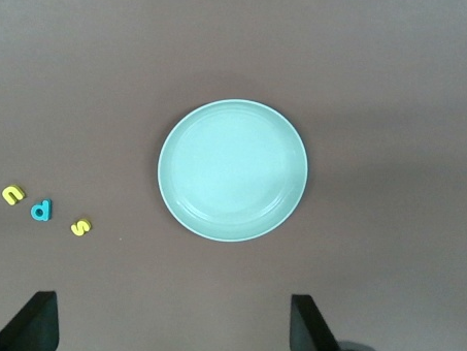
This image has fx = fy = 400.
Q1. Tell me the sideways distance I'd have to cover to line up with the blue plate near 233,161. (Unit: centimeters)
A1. right 5.4 centimetres

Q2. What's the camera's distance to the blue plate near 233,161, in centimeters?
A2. 54.8 centimetres

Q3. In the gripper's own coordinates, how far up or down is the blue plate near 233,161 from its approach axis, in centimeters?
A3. up 0.9 centimetres

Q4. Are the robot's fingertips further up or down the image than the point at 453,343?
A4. up

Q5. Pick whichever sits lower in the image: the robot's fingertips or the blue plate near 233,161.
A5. the robot's fingertips

